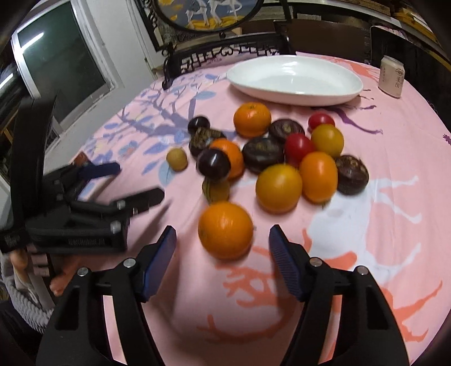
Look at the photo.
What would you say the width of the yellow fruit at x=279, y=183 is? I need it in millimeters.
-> 36 mm
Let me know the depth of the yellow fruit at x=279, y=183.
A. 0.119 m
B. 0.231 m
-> A
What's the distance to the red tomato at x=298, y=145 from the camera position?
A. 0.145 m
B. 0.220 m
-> A
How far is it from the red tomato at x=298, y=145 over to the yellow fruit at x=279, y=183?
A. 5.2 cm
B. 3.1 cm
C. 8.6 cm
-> A
